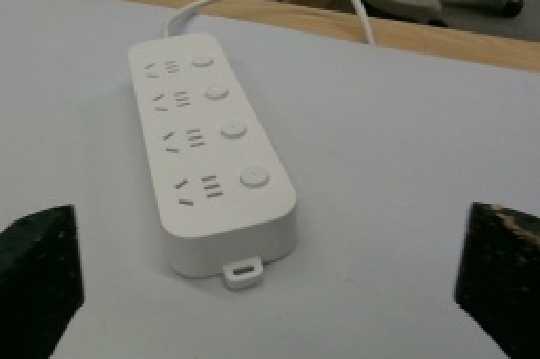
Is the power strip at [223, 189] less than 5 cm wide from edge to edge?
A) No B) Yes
A
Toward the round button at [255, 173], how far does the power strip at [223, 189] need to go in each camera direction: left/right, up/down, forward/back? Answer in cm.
right by 1.6 cm; up by 0.9 cm; forward by 0.4 cm
